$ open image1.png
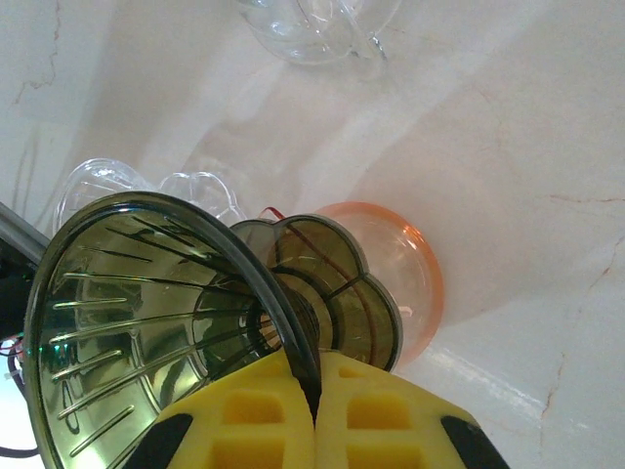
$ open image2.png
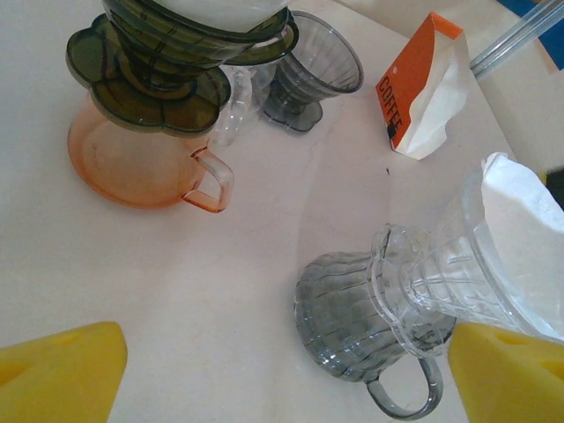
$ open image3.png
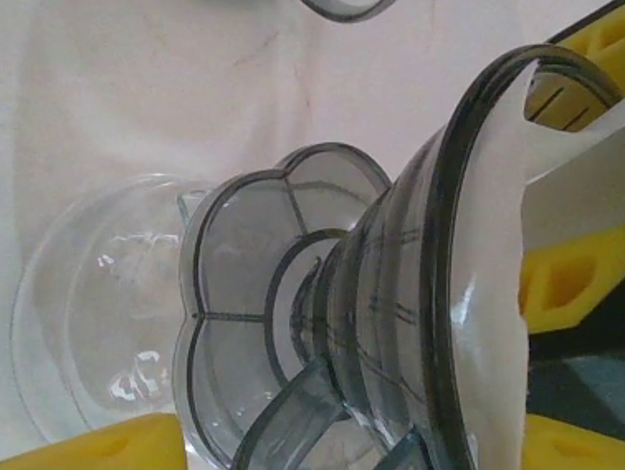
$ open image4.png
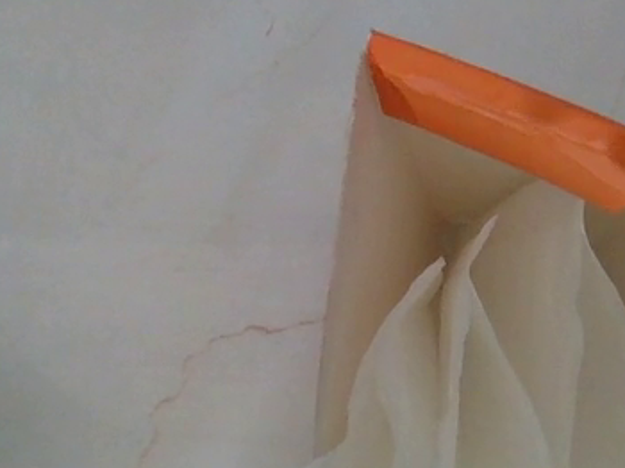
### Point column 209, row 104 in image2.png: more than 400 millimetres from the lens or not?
Nope.

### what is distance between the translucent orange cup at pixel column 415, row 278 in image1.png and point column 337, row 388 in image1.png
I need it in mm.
163

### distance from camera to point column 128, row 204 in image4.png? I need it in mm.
249

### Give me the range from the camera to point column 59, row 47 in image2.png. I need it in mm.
295

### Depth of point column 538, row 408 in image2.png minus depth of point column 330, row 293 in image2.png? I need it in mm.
-202

